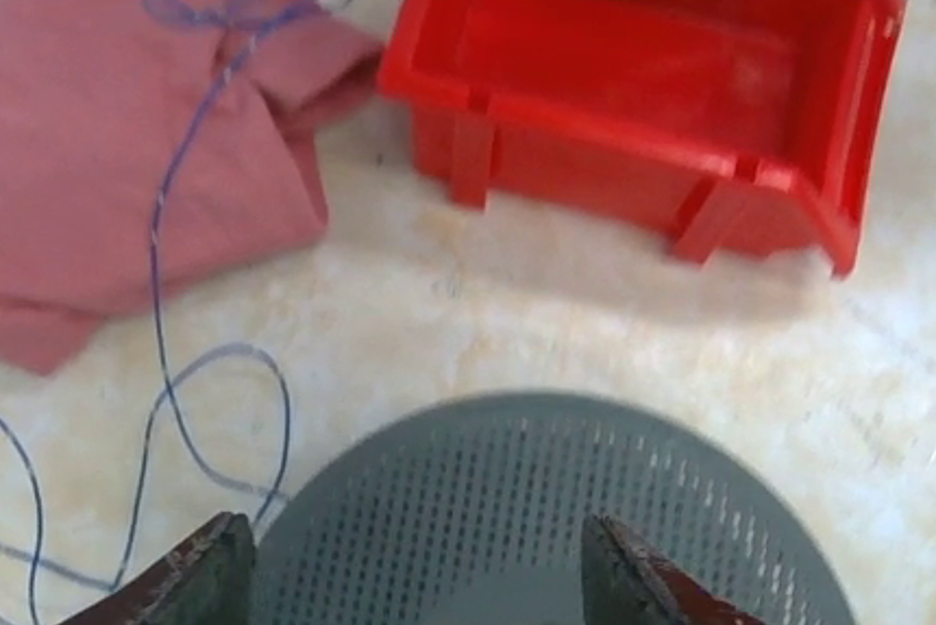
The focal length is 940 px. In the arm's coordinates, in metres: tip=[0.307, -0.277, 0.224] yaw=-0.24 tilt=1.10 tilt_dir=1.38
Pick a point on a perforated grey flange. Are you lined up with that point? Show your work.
Perforated grey flange: pixel (423, 545)
Going straight down, the gripper lands at: (460, 591)
Error right in the picture ≈ -0.012 m
Error up in the picture ≈ 0.014 m
Picture right, in the arm's axes = (cos(yaw), sin(yaw)) = (cos(-0.24), sin(-0.24)) = (0.971, -0.238)
Picture up, in the arm's axes = (-sin(yaw), cos(yaw)) = (0.238, 0.971)
Move = error right * picture right + error up * picture up = -0.012 * (0.971, -0.238) + 0.014 * (0.238, 0.971) = (-0.008, 0.016) m
Target = tip + move = (0.307, -0.277) + (-0.008, 0.016) = (0.299, -0.261) m
Distance to move = sqrt((-0.008)^2 + 0.016^2) = 0.018 m
Lined up (within 0.02 m)? 0.018 < 0.02, so yes
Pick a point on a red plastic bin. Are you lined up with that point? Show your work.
Red plastic bin: pixel (641, 55)
Going straight down, the gripper lands at: (460, 591)
Error right in the picture ≈ 0.073 m
Error up in the picture ≈ 0.226 m
Picture right, in the arm's axes = (cos(yaw), sin(yaw)) = (cos(-0.24), sin(-0.24)) = (0.971, -0.238)
Picture up, in the arm's axes = (-sin(yaw), cos(yaw)) = (0.238, 0.971)
Move = error right * picture right + error up * picture up = 0.073 * (0.971, -0.238) + 0.226 * (0.238, 0.971) = (0.125, 0.202) m
Target = tip + move = (0.307, -0.277) + (0.125, 0.202) = (0.432, -0.075) m
Distance to move = sqrt(0.125^2 + 0.202^2) = 0.238 m
Lined up (within 0.02 m)? 0.238 >= 0.02, so no
